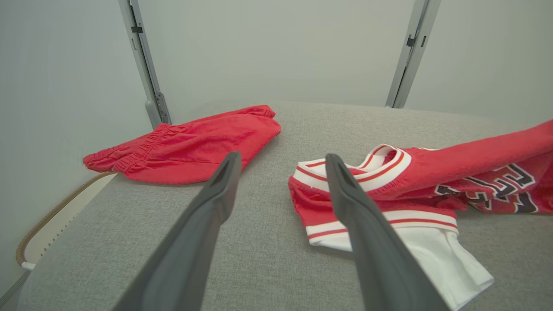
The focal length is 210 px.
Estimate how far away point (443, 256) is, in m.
0.188
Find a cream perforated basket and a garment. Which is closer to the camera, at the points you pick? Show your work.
Cream perforated basket: at (58, 221), depth ≈ 47.3 cm
Garment: at (175, 156), depth ≈ 29.3 cm
Depths: 29.3 < 47.3
Answer: garment
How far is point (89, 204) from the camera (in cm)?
26.7
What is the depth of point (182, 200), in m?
0.250
